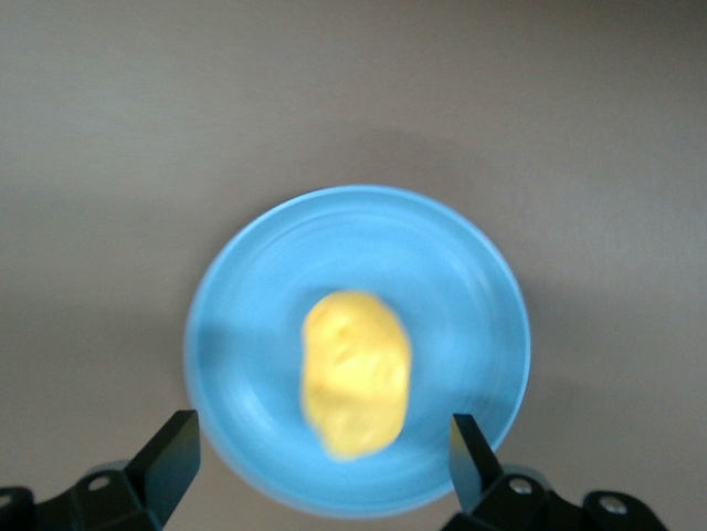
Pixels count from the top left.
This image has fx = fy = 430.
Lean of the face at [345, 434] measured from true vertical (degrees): 76
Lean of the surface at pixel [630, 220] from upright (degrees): 90
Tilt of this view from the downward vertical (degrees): 5
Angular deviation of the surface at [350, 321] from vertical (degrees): 56
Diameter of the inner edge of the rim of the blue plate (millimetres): 189
